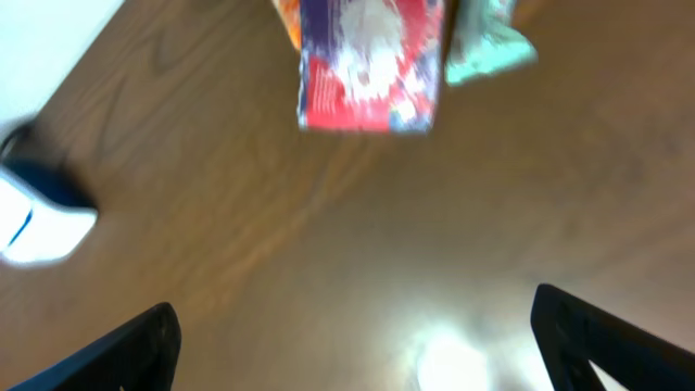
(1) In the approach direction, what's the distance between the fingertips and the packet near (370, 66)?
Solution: 9.3 in
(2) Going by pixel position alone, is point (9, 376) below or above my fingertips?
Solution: Below
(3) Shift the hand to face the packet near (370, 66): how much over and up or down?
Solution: Right by 0.8 in, up by 1.8 in
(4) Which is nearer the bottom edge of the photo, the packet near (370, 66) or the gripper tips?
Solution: The gripper tips
